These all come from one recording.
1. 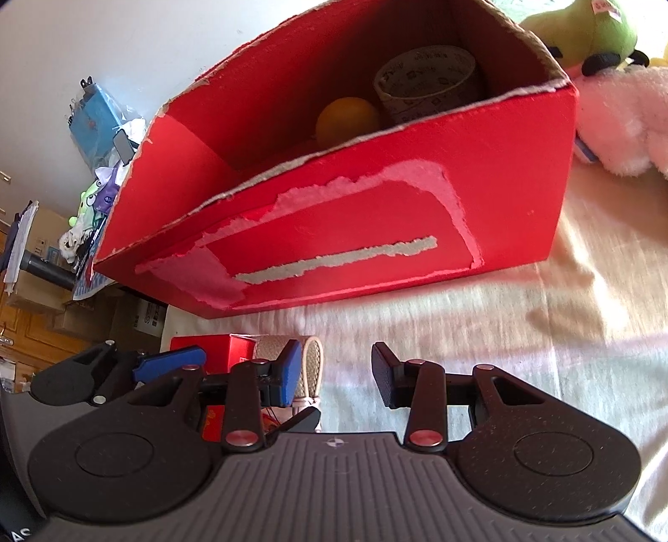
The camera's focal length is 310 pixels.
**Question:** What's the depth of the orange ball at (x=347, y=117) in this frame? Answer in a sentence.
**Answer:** Along the camera's viewing axis, the orange ball at (x=347, y=117) is 22.5 centimeters out.

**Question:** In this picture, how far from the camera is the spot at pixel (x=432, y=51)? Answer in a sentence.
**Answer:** The camera is separated from the spot at pixel (x=432, y=51) by 21.1 centimeters.

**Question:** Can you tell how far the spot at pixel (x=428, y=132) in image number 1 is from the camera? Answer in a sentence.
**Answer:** In camera coordinates, the spot at pixel (x=428, y=132) in image number 1 has a depth of 8.8 centimeters.

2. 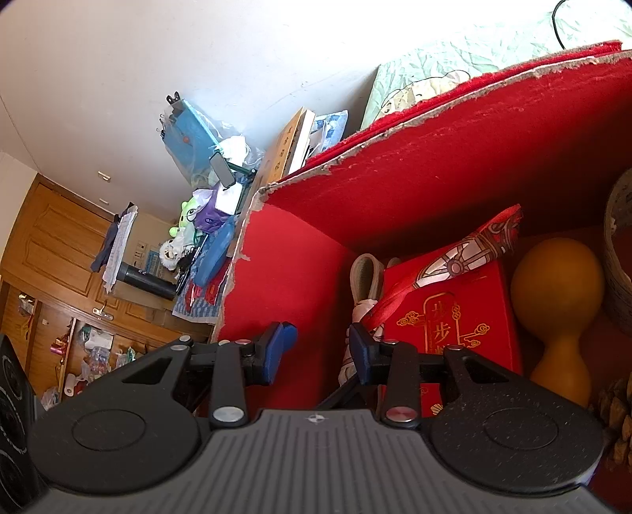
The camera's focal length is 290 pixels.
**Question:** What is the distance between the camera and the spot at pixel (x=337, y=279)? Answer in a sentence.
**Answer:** The photo places the spot at pixel (x=337, y=279) at a depth of 25.5 centimeters.

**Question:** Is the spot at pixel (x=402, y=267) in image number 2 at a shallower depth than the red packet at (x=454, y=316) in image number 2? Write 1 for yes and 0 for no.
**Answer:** 0

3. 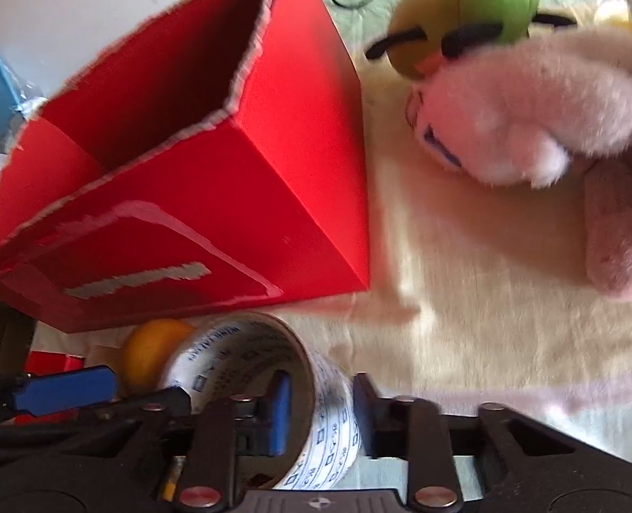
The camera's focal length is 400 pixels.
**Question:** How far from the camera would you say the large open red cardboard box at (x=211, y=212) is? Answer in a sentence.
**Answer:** The photo places the large open red cardboard box at (x=211, y=212) at a depth of 16.1 centimeters.

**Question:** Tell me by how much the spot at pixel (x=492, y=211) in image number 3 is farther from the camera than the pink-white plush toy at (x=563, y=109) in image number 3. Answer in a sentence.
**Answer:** With the pink-white plush toy at (x=563, y=109) in image number 3 set to zero depth, the spot at pixel (x=492, y=211) in image number 3 sits at 7.5 centimeters.

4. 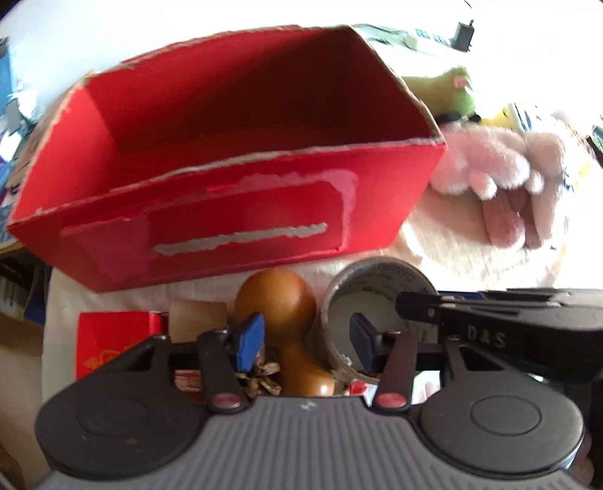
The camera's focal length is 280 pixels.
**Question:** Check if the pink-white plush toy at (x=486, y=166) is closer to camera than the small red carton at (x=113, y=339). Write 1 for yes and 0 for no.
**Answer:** 0

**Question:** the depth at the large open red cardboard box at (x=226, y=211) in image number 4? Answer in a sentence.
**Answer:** Relative to the camera, the large open red cardboard box at (x=226, y=211) in image number 4 sits at a depth of 15.4 centimeters.

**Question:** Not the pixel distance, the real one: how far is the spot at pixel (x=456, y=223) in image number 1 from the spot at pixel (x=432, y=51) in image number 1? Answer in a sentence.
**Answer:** Taking depth into account, the spot at pixel (x=456, y=223) in image number 1 and the spot at pixel (x=432, y=51) in image number 1 are 18.6 centimeters apart.

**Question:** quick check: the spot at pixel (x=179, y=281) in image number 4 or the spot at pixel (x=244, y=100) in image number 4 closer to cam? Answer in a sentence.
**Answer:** The nearer to the camera, of the spot at pixel (x=179, y=281) in image number 4 and the spot at pixel (x=244, y=100) in image number 4, is the spot at pixel (x=179, y=281) in image number 4.

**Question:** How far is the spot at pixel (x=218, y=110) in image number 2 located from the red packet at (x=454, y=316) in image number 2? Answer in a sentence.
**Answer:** A straight line from the spot at pixel (x=218, y=110) in image number 2 to the red packet at (x=454, y=316) in image number 2 would be 73.9 centimeters long.

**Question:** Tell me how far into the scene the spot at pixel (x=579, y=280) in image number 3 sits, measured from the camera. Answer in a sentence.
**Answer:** The estimated depth of the spot at pixel (x=579, y=280) in image number 3 from the camera is 16.8 centimeters.

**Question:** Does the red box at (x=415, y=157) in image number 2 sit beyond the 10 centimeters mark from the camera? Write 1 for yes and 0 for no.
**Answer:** 1

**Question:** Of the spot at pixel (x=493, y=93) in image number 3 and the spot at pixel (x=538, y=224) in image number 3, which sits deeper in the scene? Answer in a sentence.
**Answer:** Of the spot at pixel (x=493, y=93) in image number 3 and the spot at pixel (x=538, y=224) in image number 3, the one sitting further away is the spot at pixel (x=538, y=224) in image number 3.

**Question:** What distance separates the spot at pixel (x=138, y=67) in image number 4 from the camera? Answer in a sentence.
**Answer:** The camera sees the spot at pixel (x=138, y=67) in image number 4 at a depth of 20.0 centimeters.

